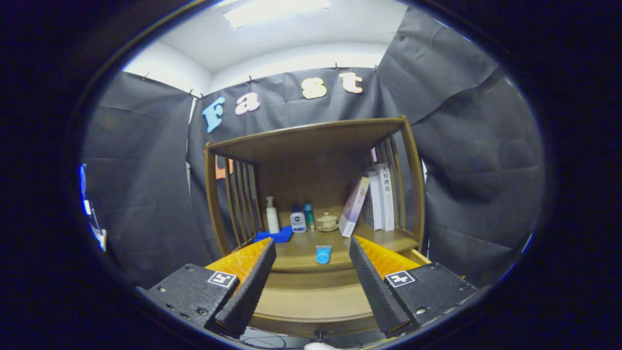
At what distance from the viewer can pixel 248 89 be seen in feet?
3.893

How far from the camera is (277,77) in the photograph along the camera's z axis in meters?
1.247

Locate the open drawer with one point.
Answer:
(311,301)

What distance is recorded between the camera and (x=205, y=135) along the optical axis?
1044 millimetres

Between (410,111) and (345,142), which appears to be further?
(410,111)

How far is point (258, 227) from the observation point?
2.029 ft

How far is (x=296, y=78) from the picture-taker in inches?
49.19

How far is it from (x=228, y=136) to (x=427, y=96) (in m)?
1.473

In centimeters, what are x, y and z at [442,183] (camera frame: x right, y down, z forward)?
(80.4, 4.3, 74.3)

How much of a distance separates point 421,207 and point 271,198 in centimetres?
56.4

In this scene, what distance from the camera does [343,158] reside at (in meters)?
0.702

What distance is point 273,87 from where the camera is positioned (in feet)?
3.985

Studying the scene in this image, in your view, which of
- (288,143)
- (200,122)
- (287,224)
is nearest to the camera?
(288,143)

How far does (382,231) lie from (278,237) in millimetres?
380

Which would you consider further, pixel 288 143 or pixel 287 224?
pixel 287 224

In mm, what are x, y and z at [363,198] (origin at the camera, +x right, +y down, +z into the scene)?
(162, 81, 509)

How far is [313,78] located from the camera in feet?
4.091

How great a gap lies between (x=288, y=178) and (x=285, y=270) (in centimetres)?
45.3
